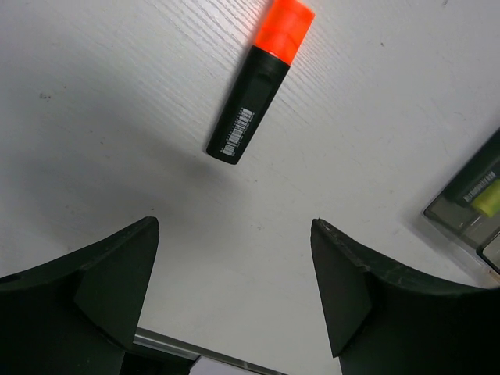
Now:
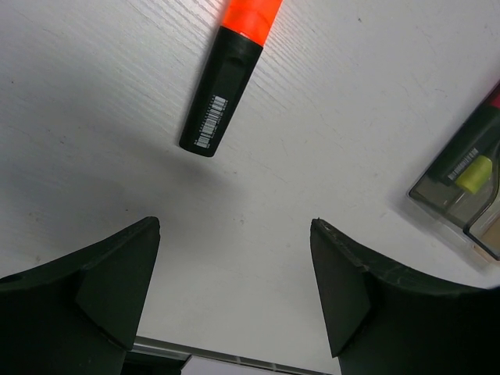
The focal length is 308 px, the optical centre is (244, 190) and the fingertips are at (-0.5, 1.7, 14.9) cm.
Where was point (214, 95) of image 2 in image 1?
[242, 108]
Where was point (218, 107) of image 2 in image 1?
[245, 119]
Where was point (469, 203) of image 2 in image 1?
[484, 226]
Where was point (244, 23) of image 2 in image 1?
[274, 43]
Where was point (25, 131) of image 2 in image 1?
[71, 131]
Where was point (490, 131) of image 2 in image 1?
out of view
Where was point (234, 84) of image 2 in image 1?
[261, 99]
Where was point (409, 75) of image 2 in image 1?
[428, 98]
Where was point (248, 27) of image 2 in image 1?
[278, 47]
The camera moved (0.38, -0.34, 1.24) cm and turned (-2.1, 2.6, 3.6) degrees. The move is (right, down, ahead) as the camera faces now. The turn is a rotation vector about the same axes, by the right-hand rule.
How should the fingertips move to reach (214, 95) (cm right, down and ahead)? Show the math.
In image 1: (242, 108)
Lens distortion: small
With the camera's turn undone = (242, 108) rotated by (2.1, -2.6, -3.6) degrees = (222, 96)
Shift in x = 222 − 214 = 8 px, too small to triangulate
Depth ≈ 17.7 cm
Right of the camera = (x − centre x) × depth / focal length = (214 − 244) × 17.7 / 308 = -1.7 cm
Down from the camera = (y − centre y) × depth / focal length = (95 − 190) × 17.7 / 308 = -5.5 cm
Offset = (right, down, depth) − fingertips = (-1.7, -5.5, 17.7) − (-0.5, 1.7, 14.9) = (-1.2, -7.2, 2.8) cm
Between the fingers? no
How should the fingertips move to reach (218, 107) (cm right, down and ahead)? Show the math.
In image 1: (245, 119)
Lens distortion: small
With the camera's turn undone = (245, 119) rotated by (2.1, -2.6, -3.6) degrees = (226, 107)
Shift in x = 226 − 218 = 8 px, too small to triangulate
Depth ≈ 18.1 cm
Right of the camera = (x − centre x) × depth / focal length = (218 − 244) × 18.1 / 308 = -1.5 cm
Down from the camera = (y − centre y) × depth / focal length = (107 − 190) × 18.1 / 308 = -4.9 cm
Offset = (right, down, depth) − fingertips = (-1.5, -4.9, 18.1) − (-0.5, 1.7, 14.9) = (-1.0, -6.6, 3.2) cm
Between the fingers? no
